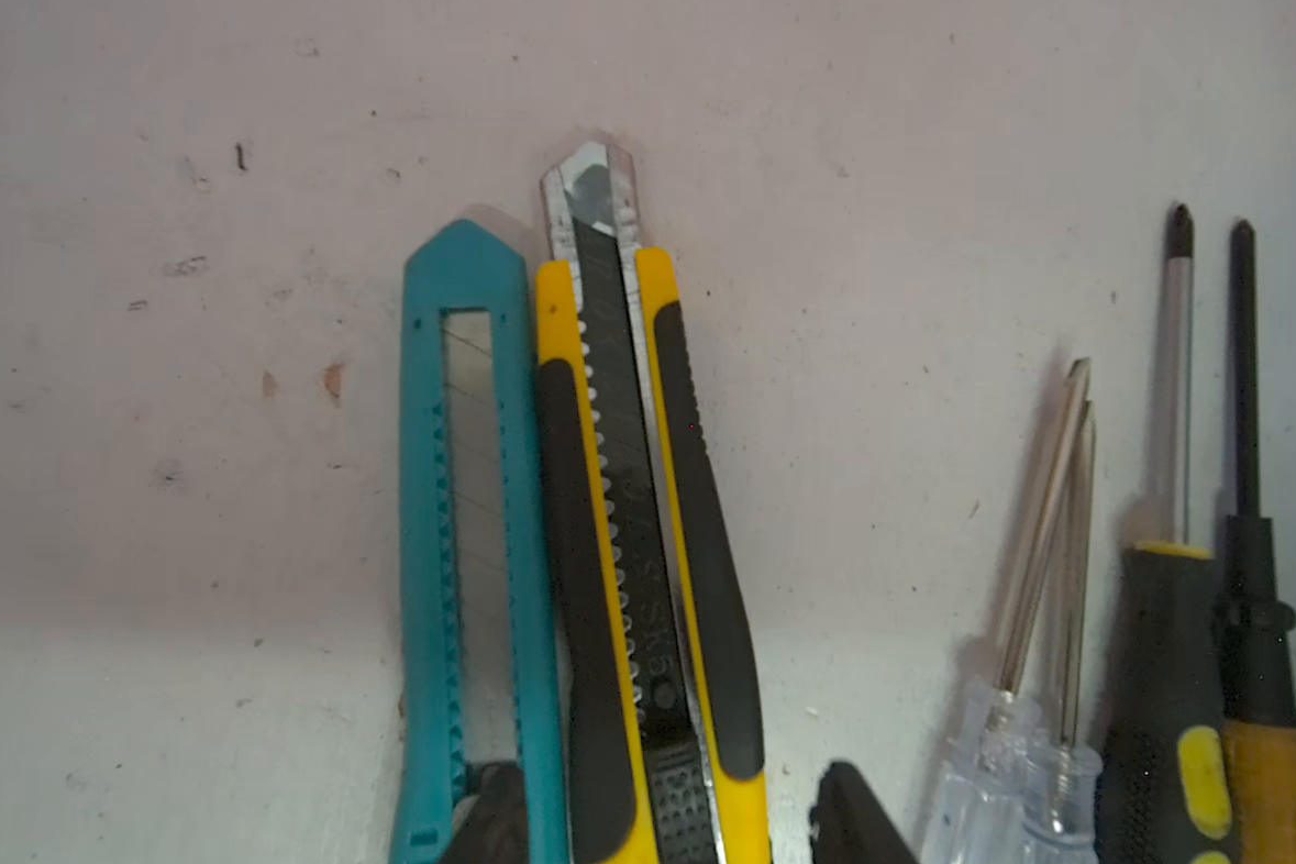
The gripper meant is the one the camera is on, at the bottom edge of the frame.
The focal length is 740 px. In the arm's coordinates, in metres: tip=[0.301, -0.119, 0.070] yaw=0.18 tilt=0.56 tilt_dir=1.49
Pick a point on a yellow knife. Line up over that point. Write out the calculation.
Yellow knife: pixel (654, 604)
Where the gripper would land: (618, 702)
Gap right in the image: about 0.007 m
Gap up in the image: about 0.017 m
Image right, in the arm's axes = (cos(yaw), sin(yaw)) = (cos(0.18), sin(0.18)) = (0.984, 0.179)
Image up, in the arm's axes = (-sin(yaw), cos(yaw)) = (-0.179, 0.984)
Move = gap right * image right + gap up * image up = 0.007 * (0.984, 0.179) + 0.017 * (-0.179, 0.984) = (0.004, 0.018) m
Target = tip + move = (0.301, -0.119) + (0.004, 0.018) = (0.305, -0.101) m
Length of the move = sqrt(0.004^2 + 0.018^2) = 0.018 m
Lined up before the move (within 0.02 m)? 0.018 < 0.02, so yes
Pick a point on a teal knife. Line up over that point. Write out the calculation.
Teal knife: pixel (478, 491)
Where the gripper would land: (618, 702)
Gap right in the image: about -0.027 m
Gap up in the image: about 0.037 m
Image right, in the arm's axes = (cos(yaw), sin(yaw)) = (cos(0.18), sin(0.18)) = (0.984, 0.179)
Image up, in the arm's axes = (-sin(yaw), cos(yaw)) = (-0.179, 0.984)
Move = gap right * image right + gap up * image up = -0.027 * (0.984, 0.179) + 0.037 * (-0.179, 0.984) = (-0.033, 0.032) m
Target = tip + move = (0.301, -0.119) + (-0.033, 0.032) = (0.268, -0.087) m
Length of the move = sqrt((-0.033)^2 + 0.032^2) = 0.046 m
Lined up before the move (within 0.02 m)? 0.046 >= 0.02, so no
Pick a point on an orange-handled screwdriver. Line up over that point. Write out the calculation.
Orange-handled screwdriver: pixel (1264, 834)
Where the gripper would land: (618, 702)
Gap right in the image: about 0.136 m
Gap up in the image: about -0.031 m
Image right, in the arm's axes = (cos(yaw), sin(yaw)) = (cos(0.18), sin(0.18)) = (0.984, 0.179)
Image up, in the arm's axes = (-sin(yaw), cos(yaw)) = (-0.179, 0.984)
Move = gap right * image right + gap up * image up = 0.136 * (0.984, 0.179) + (-0.031) * (-0.179, 0.984) = (0.139, -0.006) m
Target = tip + move = (0.301, -0.119) + (0.139, -0.006) = (0.440, -0.125) m
Length of the move = sqrt(0.139^2 + (-0.006)^2) = 0.139 m
Lined up before the move (within 0.02 m)? 0.139 >= 0.02, so no
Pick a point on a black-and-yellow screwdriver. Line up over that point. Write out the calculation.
Black-and-yellow screwdriver: pixel (1162, 777)
Where the gripper would land: (618, 702)
Gap right in the image: about 0.111 m
Gap up in the image: about -0.018 m
Image right, in the arm's axes = (cos(yaw), sin(yaw)) = (cos(0.18), sin(0.18)) = (0.984, 0.179)
Image up, in the arm's axes = (-sin(yaw), cos(yaw)) = (-0.179, 0.984)
Move = gap right * image right + gap up * image up = 0.111 * (0.984, 0.179) + (-0.018) * (-0.179, 0.984) = (0.112, 0.002) m
Target = tip + move = (0.301, -0.119) + (0.112, 0.002) = (0.413, -0.117) m
Length of the move = sqrt(0.112^2 + 0.002^2) = 0.112 m
Lined up before the move (within 0.02 m)? 0.112 >= 0.02, so no
